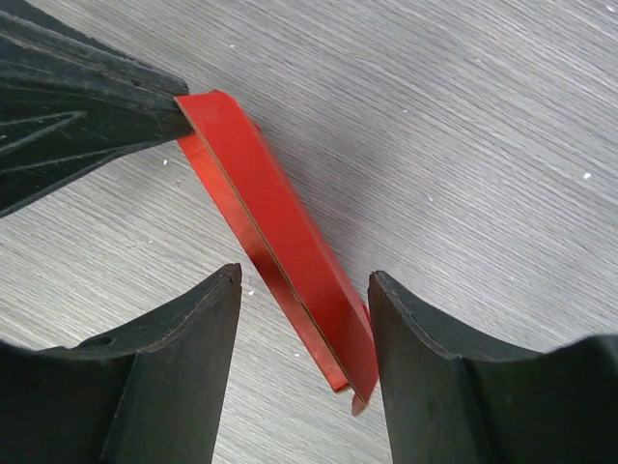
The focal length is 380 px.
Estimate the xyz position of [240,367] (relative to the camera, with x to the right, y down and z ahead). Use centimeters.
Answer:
(-4.5, 8.7, 24.2)

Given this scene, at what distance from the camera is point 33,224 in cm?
23.5

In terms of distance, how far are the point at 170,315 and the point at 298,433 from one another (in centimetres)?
19.1

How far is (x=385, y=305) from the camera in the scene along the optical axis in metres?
0.117

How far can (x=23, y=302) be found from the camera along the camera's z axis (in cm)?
24.2

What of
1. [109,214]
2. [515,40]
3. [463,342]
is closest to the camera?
[463,342]

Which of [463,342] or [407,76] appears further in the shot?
[407,76]

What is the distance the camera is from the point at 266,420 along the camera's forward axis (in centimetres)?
24.6

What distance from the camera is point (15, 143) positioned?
0.107m

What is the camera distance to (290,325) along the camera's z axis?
0.777 feet

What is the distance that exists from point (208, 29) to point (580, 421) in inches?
9.41

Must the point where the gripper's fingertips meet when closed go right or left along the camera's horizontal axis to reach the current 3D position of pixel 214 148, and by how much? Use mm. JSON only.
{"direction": "left", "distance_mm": 30}

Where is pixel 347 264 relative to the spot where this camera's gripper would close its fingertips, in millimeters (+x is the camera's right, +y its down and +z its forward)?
(25, 2, 81)

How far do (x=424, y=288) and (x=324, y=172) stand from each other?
0.304 ft

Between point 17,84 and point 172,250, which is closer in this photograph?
point 17,84

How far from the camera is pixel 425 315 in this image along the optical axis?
95mm

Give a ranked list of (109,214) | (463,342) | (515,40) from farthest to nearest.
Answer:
(109,214) → (515,40) → (463,342)

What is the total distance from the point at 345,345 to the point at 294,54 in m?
0.164

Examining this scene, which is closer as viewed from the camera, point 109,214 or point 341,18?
point 341,18

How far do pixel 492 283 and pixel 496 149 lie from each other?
80 millimetres

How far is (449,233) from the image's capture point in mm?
225

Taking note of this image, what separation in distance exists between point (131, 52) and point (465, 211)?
0.217 meters

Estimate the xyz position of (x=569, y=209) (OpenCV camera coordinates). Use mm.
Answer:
(152, -13, 221)

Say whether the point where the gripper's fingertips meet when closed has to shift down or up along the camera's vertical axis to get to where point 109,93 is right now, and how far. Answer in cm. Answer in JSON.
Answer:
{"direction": "up", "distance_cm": 5.8}

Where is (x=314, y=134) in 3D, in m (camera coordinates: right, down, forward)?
(0.002, -0.056, 0.221)

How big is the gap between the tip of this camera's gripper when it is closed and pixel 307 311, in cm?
1.9

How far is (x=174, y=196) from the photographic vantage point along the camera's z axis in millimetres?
229
